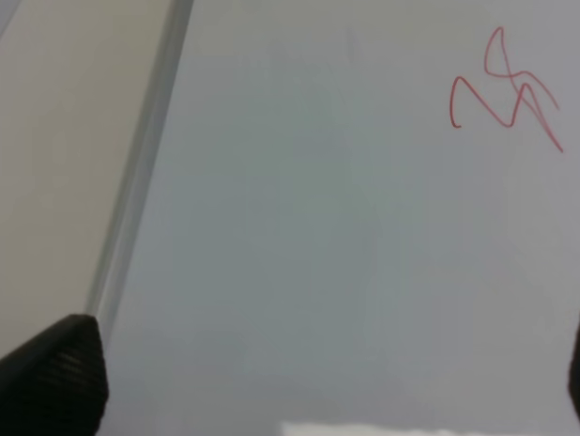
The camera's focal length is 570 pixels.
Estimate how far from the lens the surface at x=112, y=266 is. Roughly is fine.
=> Roughly 409mm
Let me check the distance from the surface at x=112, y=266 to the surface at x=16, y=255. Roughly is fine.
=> Roughly 71mm
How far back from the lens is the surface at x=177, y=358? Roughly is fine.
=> Roughly 364mm
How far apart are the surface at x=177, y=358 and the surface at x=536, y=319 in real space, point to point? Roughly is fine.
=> Roughly 234mm
